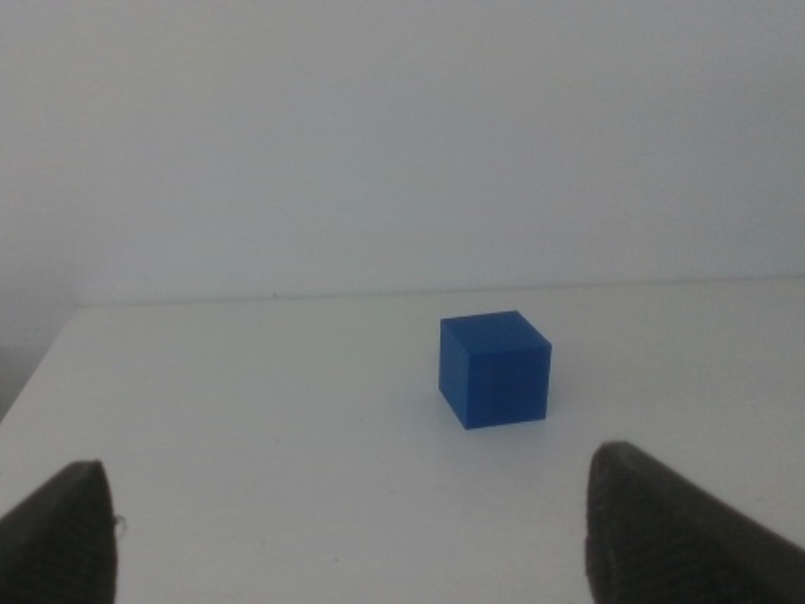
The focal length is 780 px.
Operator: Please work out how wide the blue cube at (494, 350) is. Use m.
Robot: roughly 0.065 metres
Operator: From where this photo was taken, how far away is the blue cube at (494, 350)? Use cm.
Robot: The camera is 44.6 centimetres from the blue cube at (494, 350).
